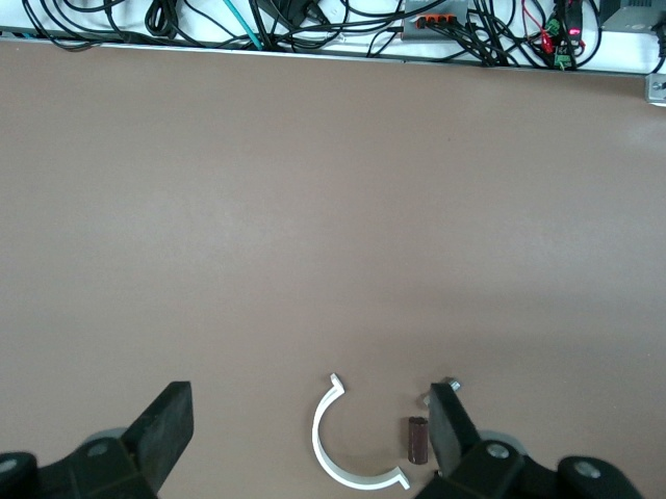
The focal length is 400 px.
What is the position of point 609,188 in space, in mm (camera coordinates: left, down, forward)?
(-429, -103, 628)

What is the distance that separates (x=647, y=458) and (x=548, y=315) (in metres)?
0.267

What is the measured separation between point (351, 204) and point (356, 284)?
12.5cm

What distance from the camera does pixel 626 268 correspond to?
0.625 meters

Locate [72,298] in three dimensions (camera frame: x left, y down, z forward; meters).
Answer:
(0.414, 0.071, 0.628)

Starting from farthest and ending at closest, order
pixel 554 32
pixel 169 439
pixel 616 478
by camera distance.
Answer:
pixel 554 32
pixel 169 439
pixel 616 478

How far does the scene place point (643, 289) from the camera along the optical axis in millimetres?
624

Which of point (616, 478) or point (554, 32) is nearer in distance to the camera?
point (616, 478)

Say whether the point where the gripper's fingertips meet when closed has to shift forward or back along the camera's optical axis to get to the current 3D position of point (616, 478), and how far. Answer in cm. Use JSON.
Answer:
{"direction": "back", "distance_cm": 7.2}

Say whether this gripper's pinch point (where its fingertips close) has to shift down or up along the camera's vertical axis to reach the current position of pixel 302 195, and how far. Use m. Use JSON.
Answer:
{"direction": "up", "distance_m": 0.153}

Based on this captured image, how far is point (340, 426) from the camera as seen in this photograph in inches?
24.50

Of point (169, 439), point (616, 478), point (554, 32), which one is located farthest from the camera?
point (554, 32)

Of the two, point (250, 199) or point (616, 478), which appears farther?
point (250, 199)

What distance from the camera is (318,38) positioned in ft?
2.074

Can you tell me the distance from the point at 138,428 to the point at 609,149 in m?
0.739

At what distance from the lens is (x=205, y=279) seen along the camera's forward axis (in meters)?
0.628

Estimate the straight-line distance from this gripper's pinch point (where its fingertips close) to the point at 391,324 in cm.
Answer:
47.3

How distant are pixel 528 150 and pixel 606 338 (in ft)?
1.044

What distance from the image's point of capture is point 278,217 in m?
0.628

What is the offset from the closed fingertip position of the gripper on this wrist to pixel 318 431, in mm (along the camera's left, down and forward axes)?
(16, 213, 458)

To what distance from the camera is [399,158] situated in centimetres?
62.9

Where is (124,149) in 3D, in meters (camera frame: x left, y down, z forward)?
(0.334, -0.165, 0.632)

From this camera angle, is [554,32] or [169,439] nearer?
[169,439]

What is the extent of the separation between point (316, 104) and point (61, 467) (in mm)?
603

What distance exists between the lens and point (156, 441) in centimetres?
12.2

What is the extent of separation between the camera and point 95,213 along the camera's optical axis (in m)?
0.630

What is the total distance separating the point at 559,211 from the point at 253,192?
0.479 meters
